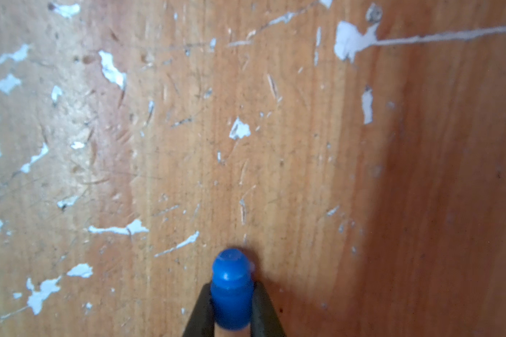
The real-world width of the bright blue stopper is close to 15 mm.
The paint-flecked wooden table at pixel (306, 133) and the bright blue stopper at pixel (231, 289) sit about 57 mm from each other.
